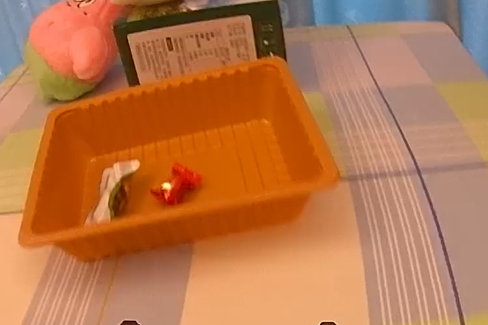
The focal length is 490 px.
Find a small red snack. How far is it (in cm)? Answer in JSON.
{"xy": [183, 180], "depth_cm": 47.4}
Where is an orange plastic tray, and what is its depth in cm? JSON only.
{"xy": [242, 124], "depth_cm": 55.3}
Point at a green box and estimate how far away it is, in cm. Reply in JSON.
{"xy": [227, 24], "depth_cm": 55.1}
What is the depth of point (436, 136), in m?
0.50
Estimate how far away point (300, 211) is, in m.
0.43
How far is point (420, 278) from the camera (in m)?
0.37
